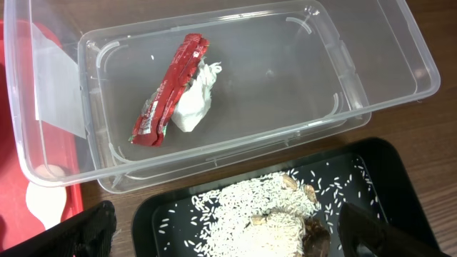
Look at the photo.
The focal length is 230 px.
Q1. left/right distance from the fingertips to the red wrapper at 148,134
(Unit: cm)
A1. Left: 7.1 cm.

Q2. How much reach is still needed along the approach axis to get level with the red wrapper at 148,134, in cm?
A2. 11.3 cm.

